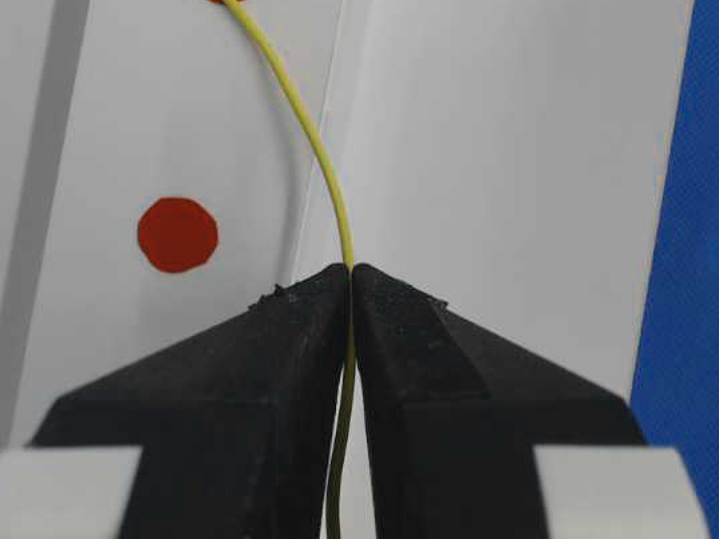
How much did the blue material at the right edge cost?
I can't tell its cost from the photo.
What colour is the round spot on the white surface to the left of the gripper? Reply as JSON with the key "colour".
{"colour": "red"}
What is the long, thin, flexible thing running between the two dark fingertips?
A cable or cord
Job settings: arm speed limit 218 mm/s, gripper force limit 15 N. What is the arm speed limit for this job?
The arm speed limit is 218 mm/s.
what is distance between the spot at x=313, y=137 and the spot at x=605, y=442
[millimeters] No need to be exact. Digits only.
113
